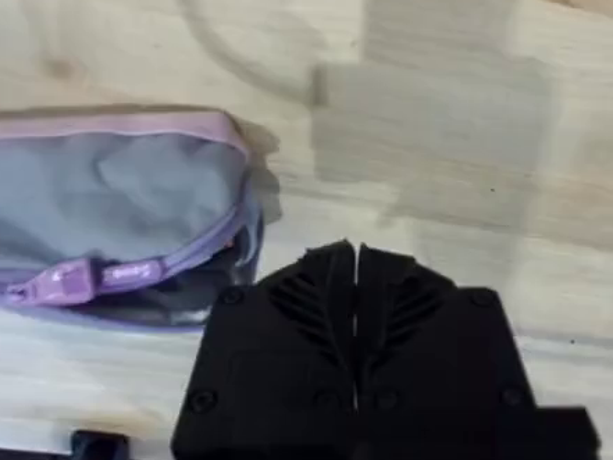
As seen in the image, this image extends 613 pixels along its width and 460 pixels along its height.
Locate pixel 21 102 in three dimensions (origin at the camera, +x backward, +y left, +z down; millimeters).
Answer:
(-283, 150, -68)

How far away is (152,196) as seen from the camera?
23.6 centimetres

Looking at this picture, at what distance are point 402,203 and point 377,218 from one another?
0.019 metres

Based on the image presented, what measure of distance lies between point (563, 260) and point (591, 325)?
73mm

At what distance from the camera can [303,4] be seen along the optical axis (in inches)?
9.68

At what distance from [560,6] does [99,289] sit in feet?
0.824

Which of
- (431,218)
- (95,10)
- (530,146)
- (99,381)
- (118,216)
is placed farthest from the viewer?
(99,381)

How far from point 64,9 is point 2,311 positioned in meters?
0.227

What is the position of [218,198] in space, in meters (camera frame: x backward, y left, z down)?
(-0.231, 0.039, -0.014)

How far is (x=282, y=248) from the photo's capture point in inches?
13.13

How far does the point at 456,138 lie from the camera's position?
0.282 metres

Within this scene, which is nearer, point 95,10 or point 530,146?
point 95,10

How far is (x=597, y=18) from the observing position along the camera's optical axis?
9.47 inches

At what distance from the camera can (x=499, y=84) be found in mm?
263

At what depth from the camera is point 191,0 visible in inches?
9.76

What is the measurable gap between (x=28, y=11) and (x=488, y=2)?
0.222 meters

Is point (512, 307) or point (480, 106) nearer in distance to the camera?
point (480, 106)

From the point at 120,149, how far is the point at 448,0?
17.4 cm

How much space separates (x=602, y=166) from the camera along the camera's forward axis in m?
0.288

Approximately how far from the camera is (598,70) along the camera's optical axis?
25.5 cm

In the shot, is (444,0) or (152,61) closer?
(444,0)

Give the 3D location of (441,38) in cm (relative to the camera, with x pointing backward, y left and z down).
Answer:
(-25.1, -6.8, -9.7)

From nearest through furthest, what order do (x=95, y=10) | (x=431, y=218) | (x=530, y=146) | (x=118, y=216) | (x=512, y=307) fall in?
(x=118, y=216), (x=95, y=10), (x=530, y=146), (x=431, y=218), (x=512, y=307)
